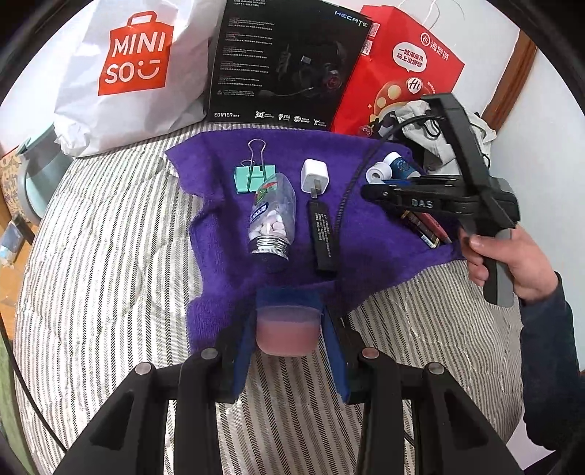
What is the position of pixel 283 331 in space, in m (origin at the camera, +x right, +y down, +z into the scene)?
(-0.003, 0.040, 0.110)

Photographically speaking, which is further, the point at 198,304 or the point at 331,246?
the point at 331,246

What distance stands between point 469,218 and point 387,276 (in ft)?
0.301

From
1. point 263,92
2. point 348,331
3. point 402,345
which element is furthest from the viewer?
point 263,92

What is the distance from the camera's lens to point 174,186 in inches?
8.38

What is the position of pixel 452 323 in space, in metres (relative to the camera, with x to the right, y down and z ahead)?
(0.187, 0.080, 0.197)

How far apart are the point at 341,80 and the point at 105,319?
0.425m

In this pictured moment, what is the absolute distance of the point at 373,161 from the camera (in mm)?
321

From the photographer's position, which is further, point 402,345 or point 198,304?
point 402,345

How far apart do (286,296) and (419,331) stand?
0.157 meters

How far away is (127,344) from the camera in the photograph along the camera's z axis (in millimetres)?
123

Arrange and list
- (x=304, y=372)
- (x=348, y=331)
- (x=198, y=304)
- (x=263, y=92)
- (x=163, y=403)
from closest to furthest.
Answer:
(x=163, y=403) → (x=348, y=331) → (x=198, y=304) → (x=304, y=372) → (x=263, y=92)

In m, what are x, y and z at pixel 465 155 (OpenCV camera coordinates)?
(0.145, -0.081, 0.128)

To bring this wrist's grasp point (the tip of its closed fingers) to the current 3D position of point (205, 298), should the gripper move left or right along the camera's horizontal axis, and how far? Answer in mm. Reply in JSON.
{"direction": "left", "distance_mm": 46}

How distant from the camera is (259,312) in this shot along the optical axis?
0.113 metres

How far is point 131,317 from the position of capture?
0.135 meters

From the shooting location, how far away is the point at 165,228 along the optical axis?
0.184m

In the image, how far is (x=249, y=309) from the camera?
0.113 metres

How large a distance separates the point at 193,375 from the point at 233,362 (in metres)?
0.016

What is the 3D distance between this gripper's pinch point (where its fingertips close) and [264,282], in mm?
37

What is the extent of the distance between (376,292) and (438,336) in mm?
90

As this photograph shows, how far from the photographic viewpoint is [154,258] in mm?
166

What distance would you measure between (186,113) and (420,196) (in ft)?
1.024

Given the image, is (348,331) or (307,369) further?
(307,369)

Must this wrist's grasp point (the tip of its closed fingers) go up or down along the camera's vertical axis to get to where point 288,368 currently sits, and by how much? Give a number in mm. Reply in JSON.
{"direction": "down", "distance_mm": 48}

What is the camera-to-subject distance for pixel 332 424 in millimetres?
126

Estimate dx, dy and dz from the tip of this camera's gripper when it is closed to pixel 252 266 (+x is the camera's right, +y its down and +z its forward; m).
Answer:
(-0.027, -0.024, 0.037)
